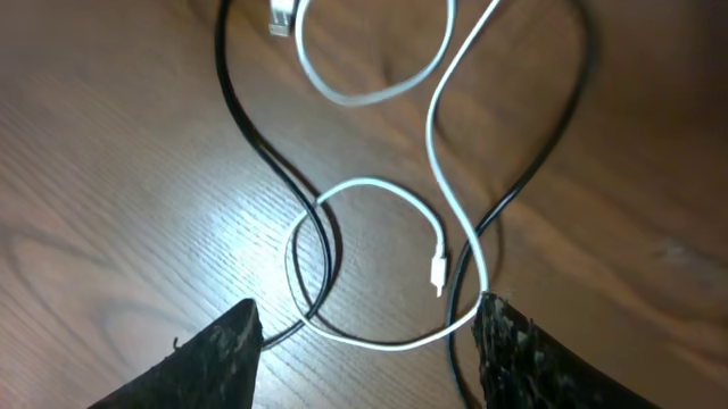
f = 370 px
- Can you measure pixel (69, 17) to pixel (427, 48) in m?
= 0.23
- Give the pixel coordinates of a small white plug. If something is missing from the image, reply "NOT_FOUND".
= (438, 270)
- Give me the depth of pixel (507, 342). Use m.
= 0.08
